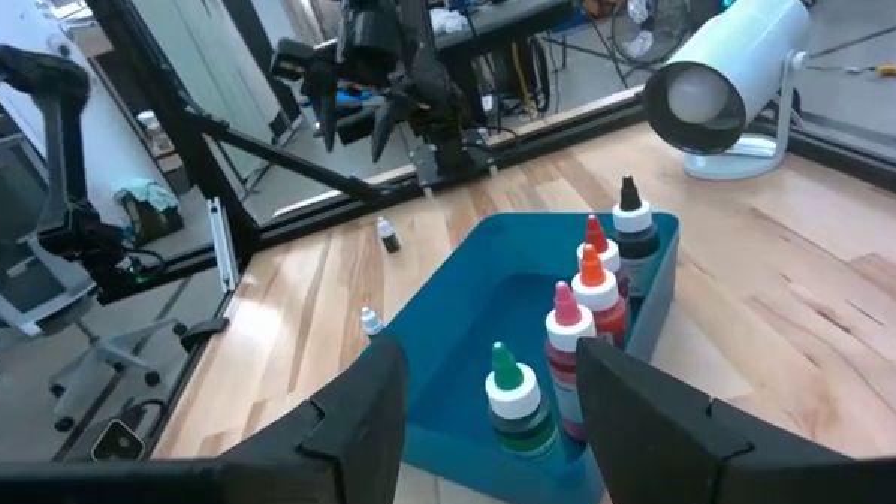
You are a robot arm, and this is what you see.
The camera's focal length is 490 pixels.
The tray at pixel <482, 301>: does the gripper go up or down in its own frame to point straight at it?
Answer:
down
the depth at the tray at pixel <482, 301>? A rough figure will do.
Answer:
49cm
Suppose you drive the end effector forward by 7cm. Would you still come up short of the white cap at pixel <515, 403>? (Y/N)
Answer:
Y
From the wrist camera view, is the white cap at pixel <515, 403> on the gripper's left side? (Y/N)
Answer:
N
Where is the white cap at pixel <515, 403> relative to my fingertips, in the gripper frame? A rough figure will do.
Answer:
2cm right, 9cm down, 11cm forward
